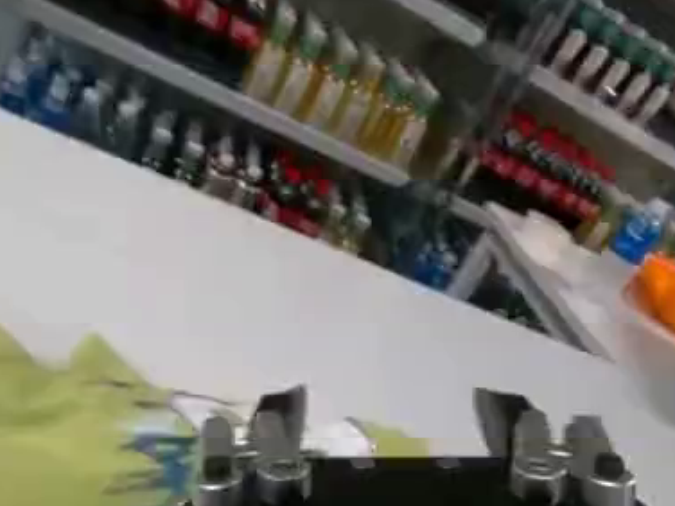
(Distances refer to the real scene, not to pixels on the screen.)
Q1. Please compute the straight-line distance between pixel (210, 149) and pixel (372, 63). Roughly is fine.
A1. About 0.4 m.

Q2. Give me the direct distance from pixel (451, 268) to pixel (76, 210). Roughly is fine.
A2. About 1.2 m.

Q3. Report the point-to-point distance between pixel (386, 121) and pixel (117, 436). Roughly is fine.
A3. About 1.1 m.

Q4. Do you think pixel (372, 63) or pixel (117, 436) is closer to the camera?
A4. Pixel (117, 436).

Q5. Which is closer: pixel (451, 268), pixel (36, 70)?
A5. Pixel (36, 70).

